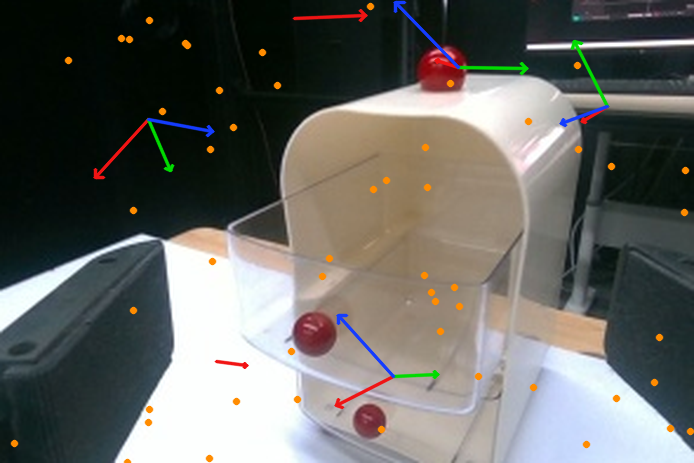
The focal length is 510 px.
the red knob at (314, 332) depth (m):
0.196
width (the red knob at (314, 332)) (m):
0.016
